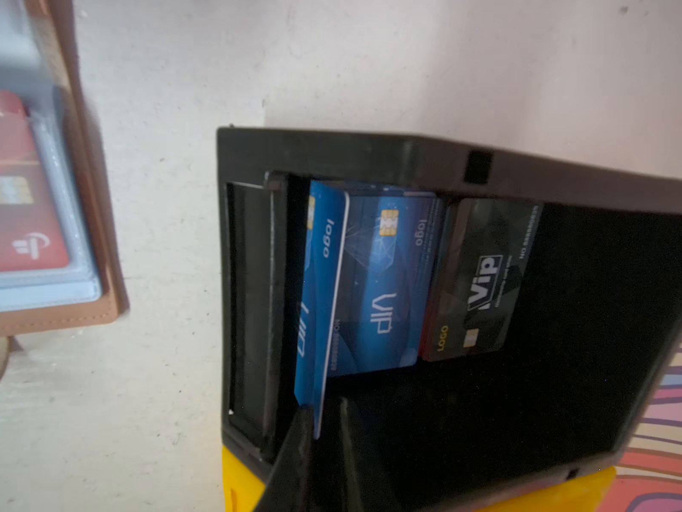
- Between the bin at (377, 146) and the blue card at (320, 288), what's closest to the camera? Tell me briefly.
- The bin, it seems.
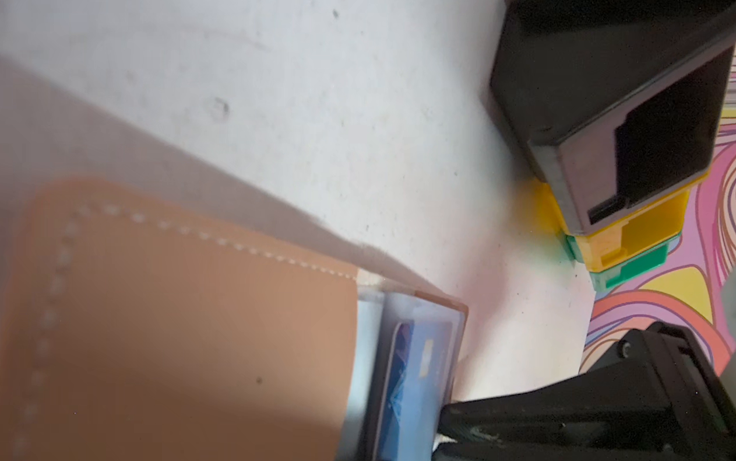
- Between point (732, 202) and point (327, 84), what's closest to the camera? Tell me briefly.
- Point (327, 84), it seems.
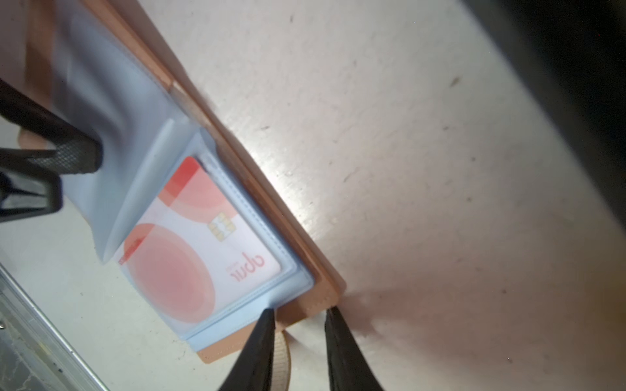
- Between point (542, 274) and the pale card at (203, 243), what's closest to the camera? Tell me briefly.
- Point (542, 274), it seems.
